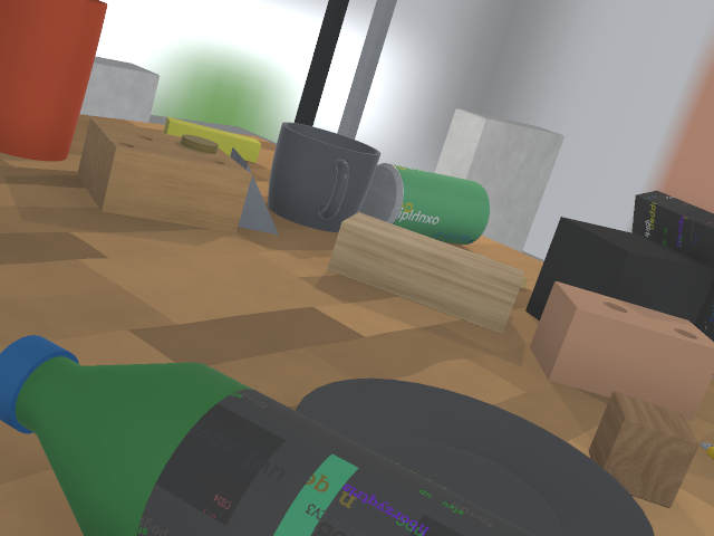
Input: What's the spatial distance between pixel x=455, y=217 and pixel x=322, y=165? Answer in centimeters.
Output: 16.1
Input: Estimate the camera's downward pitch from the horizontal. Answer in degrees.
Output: 15
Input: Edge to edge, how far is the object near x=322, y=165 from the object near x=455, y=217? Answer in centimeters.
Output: 1.3
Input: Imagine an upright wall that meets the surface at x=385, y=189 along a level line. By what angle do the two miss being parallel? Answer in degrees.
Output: 0
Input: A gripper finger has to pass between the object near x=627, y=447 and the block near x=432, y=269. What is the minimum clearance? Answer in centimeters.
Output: 17.0
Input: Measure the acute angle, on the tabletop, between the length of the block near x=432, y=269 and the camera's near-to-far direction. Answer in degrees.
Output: 81
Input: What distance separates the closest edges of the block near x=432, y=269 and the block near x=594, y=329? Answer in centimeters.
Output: 2.2
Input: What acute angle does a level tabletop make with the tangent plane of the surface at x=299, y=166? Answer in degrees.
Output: 87
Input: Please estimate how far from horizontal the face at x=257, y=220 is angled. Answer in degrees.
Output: 90
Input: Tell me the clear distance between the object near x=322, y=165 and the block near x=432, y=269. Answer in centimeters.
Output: 3.6
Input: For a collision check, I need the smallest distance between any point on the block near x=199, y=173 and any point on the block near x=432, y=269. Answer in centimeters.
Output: 8.0
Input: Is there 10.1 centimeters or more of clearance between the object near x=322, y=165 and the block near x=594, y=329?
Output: yes
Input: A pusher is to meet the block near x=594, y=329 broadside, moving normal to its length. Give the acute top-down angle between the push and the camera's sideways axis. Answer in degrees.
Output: 84
